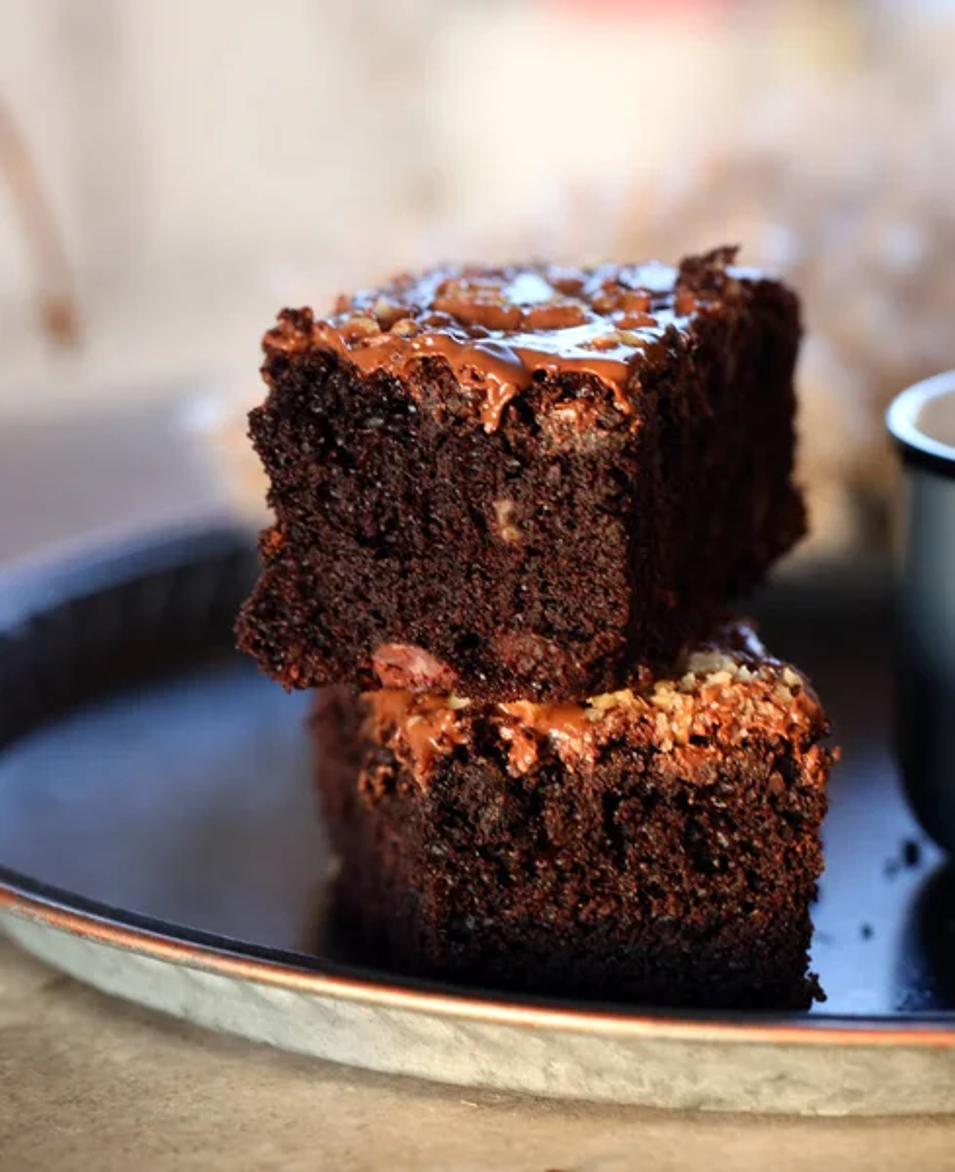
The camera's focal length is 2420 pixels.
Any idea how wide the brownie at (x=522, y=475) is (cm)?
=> 5.6
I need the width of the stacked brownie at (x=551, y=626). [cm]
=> 6.9
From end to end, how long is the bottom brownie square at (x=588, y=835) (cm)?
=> 6.2
